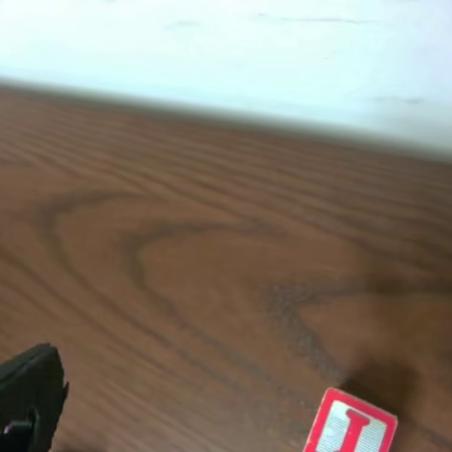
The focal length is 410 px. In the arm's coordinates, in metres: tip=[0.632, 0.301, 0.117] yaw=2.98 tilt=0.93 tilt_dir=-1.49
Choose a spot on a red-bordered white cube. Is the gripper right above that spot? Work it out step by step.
Red-bordered white cube: at (354, 427)
Spot straight below the gripper: (320, 398)
Gap right in the picture ≈ 0.013 m
Gap up in the picture ≈ -0.011 m
Picture right, in the arm's axes = (cos(yaw), sin(yaw)) = (cos(2.98), sin(2.98)) = (-0.987, 0.161)
Picture up, in the arm's axes = (-sin(yaw), cos(yaw)) = (-0.161, -0.987)
Move = gap right × picture right + gap up × picture up = 0.013 × (-0.987, 0.161) + (-0.011) × (-0.161, -0.987) = (-0.011, 0.013) m
New position = tip + move = (0.632, 0.301) + (-0.011, 0.013) = (0.621, 0.314) m
Length of the move = √((-0.011)² + 0.013²) = 0.017 m
Lined up (within 0.02 m)? 0.017 < 0.02, so yes
